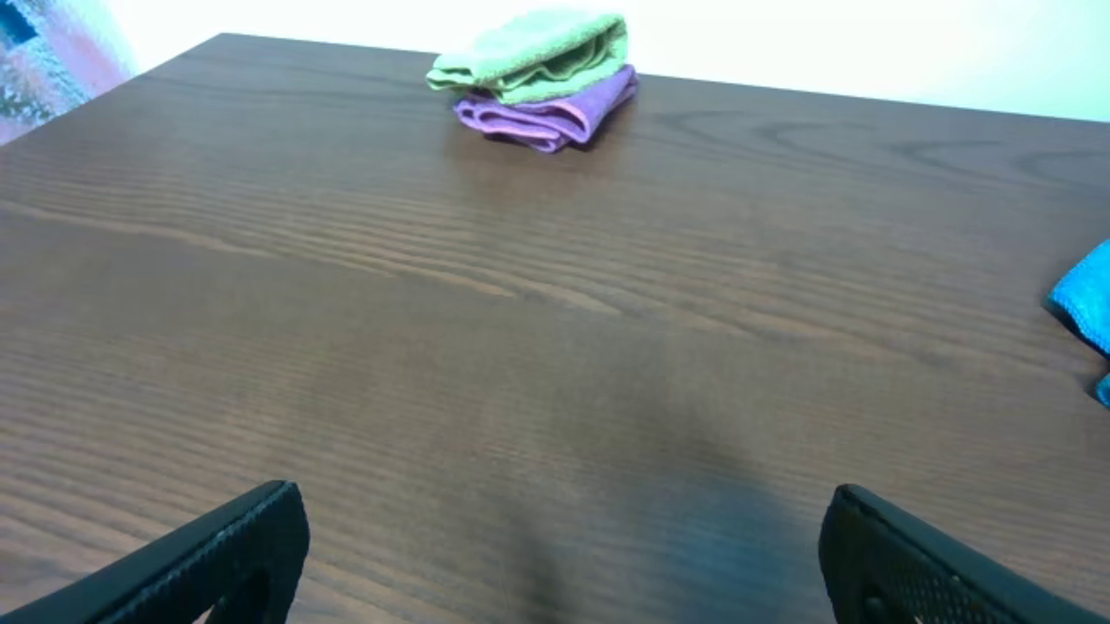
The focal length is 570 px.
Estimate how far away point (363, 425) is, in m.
0.270
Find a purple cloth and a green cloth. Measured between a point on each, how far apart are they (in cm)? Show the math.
Purple cloth: pixel (545, 123), depth: about 43.9 cm
Green cloth: pixel (557, 51), depth: about 43.9 cm
Difference across the image: about 5.8 cm
Depth difference = 43.9 - 43.9 = 0.0 cm
Distance = sqrt(difference across the image^2 + depth difference^2) = sqrt(5.8^2 + 0.0^2) = 5.8 cm
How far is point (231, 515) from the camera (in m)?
0.078
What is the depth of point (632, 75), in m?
0.503
